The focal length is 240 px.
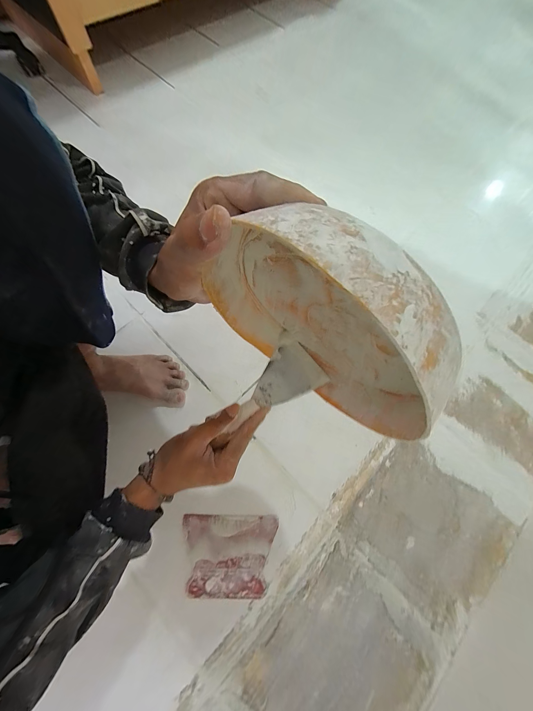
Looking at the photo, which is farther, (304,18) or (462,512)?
(304,18)

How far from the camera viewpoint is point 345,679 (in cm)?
38.6

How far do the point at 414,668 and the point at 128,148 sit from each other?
1.463 meters

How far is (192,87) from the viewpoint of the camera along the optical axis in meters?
0.833

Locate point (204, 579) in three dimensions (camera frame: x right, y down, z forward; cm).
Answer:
(-10.7, 38.4, 41.8)

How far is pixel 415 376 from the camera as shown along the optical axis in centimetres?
10.6

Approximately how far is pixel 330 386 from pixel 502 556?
52.6 cm

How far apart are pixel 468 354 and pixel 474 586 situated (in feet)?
1.480

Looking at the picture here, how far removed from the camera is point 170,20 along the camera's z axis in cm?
73.0

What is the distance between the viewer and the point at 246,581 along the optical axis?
421 mm

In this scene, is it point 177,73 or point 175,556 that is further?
point 177,73

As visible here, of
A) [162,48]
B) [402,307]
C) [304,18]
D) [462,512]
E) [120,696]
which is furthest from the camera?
[304,18]

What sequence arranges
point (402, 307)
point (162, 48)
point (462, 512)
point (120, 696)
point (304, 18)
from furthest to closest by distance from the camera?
1. point (304, 18)
2. point (162, 48)
3. point (462, 512)
4. point (120, 696)
5. point (402, 307)

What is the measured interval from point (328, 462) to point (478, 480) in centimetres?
30.5

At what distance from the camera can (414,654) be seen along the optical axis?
1.308 feet

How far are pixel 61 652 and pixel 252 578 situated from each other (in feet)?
0.960

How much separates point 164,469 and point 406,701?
0.545 m

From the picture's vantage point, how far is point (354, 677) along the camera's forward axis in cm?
38.8

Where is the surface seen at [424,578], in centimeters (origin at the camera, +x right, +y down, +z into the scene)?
(28.2, 39.7, 43.4)

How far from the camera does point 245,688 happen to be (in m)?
0.378

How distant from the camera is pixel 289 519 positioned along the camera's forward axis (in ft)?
1.492

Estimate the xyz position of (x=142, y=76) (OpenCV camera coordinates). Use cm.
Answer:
(-41.1, -92.5, 81.1)
